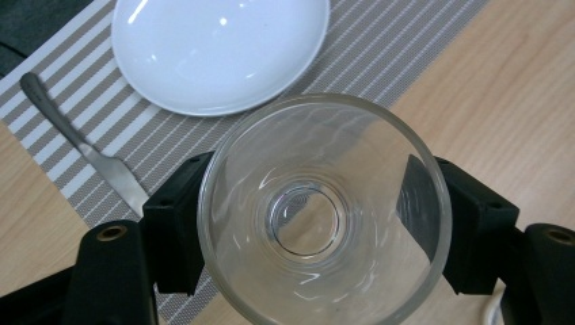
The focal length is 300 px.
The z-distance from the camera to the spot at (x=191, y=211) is 0.08 m.
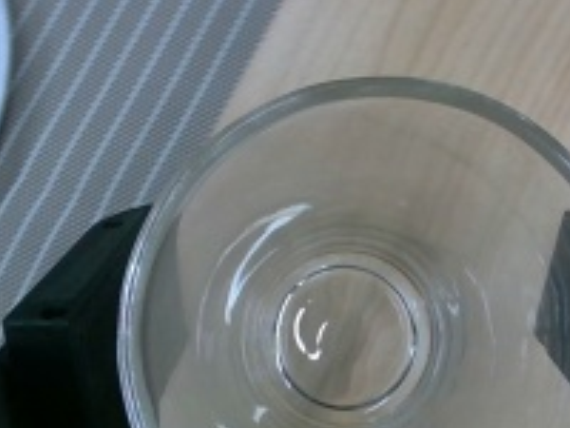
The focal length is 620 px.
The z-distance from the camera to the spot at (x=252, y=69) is 0.26 m.
